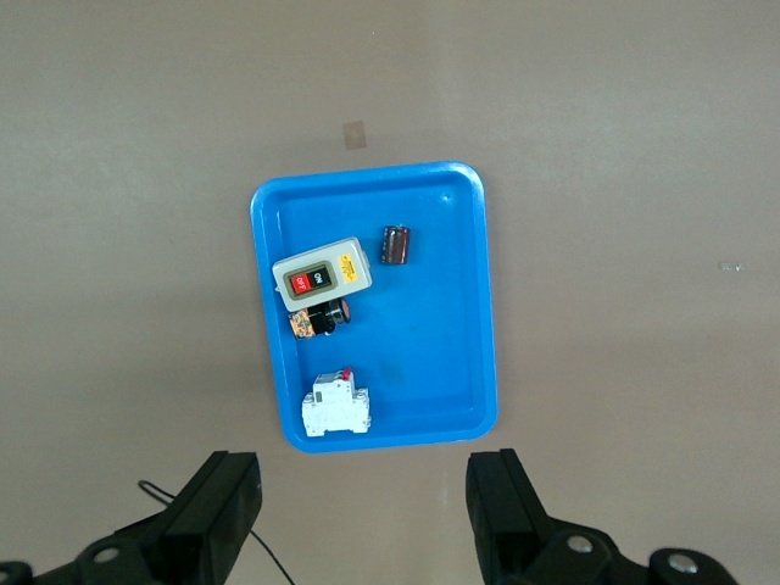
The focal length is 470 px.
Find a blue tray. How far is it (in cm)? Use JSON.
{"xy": [416, 344], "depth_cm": 58.7}
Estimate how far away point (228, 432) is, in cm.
61.0
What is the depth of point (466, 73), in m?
0.530
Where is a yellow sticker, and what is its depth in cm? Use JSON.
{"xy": [347, 268], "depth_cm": 51.8}
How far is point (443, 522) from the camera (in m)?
0.632
